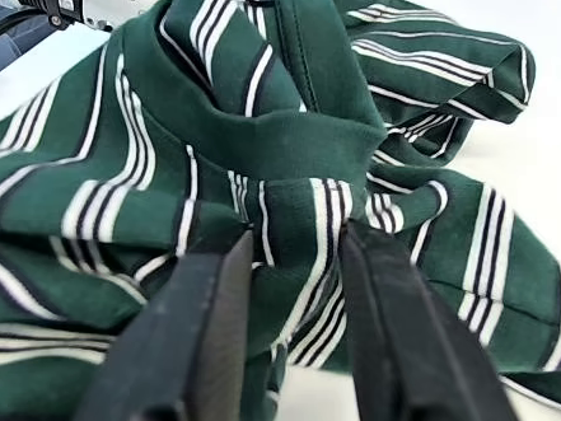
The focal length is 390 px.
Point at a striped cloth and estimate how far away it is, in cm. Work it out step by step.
Pixel: (209, 144)
Edge pixels: (251, 7), (278, 392)
Size in pixels = √((278 - 251)² + (392 - 7)²) = 386 px
True size ≈ 12.6 cm
Distance from the camera = focal length × true size / size in pixels = 390 × 12.6 / 386 = 12.7 cm
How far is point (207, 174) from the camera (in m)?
0.115
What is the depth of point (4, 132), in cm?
12.5
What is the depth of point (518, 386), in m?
0.111
